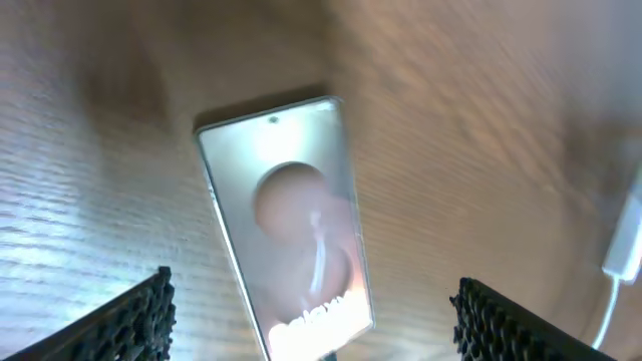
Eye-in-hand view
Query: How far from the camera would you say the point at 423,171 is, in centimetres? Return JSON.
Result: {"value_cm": 24.1}
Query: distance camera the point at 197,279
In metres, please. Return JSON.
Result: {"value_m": 0.170}
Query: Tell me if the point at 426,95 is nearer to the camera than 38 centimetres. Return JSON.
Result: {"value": true}
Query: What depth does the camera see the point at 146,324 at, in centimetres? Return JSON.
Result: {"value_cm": 8.0}
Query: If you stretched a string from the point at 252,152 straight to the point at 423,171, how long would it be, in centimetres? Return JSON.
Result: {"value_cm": 13.5}
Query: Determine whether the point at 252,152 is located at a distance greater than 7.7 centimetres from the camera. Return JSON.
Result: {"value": true}
